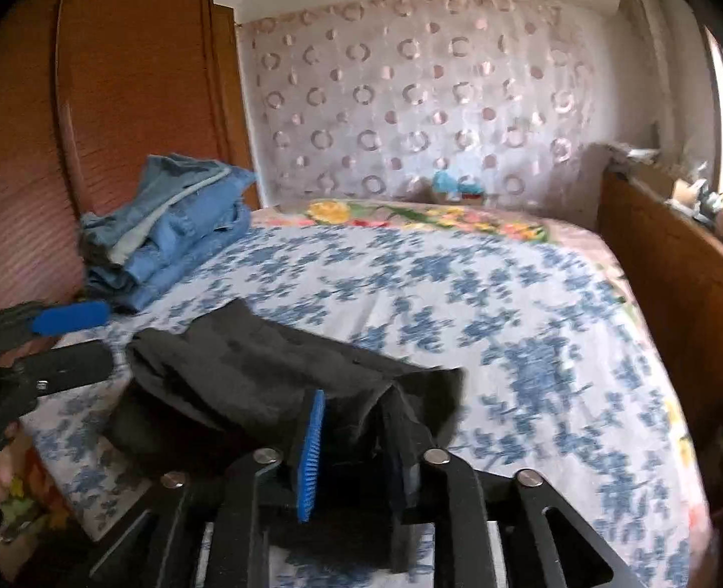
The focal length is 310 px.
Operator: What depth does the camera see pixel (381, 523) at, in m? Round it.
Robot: 0.13 m, roughly.
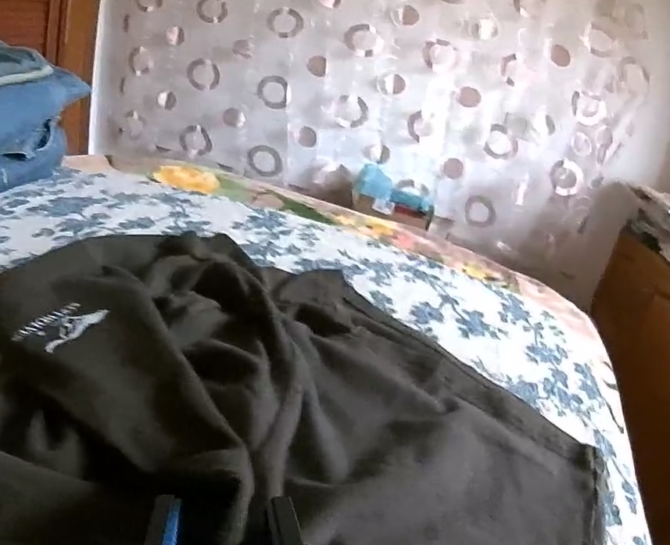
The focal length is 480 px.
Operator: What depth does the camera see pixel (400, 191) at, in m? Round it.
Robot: 1.93 m, roughly.
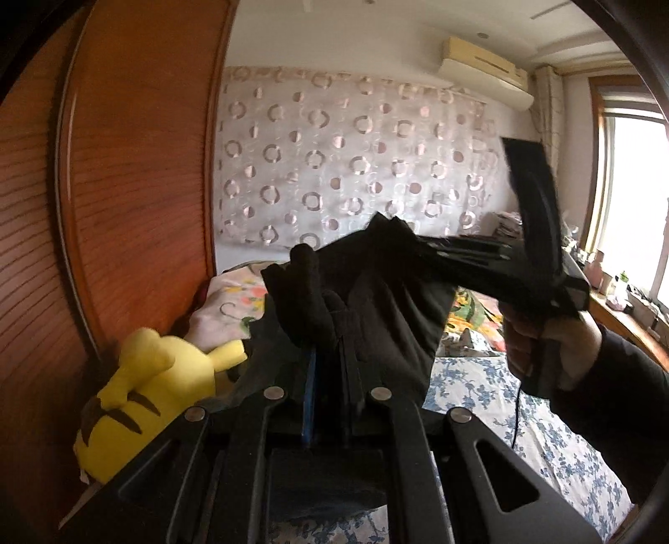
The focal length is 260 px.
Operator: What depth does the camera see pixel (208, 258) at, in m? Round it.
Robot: 1.02 m, roughly.
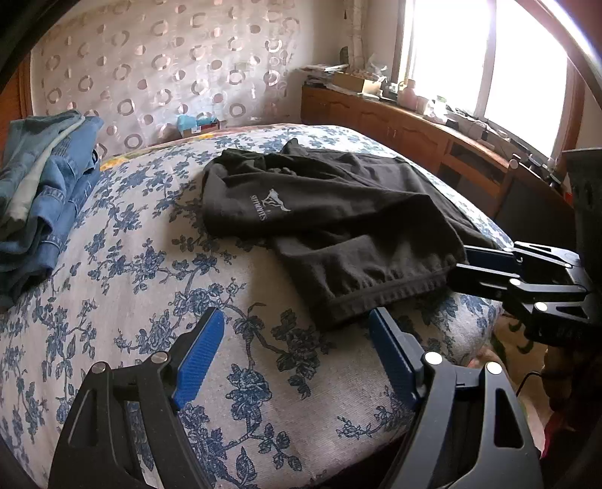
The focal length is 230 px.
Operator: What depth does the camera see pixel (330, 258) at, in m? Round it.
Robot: 0.14 m, roughly.
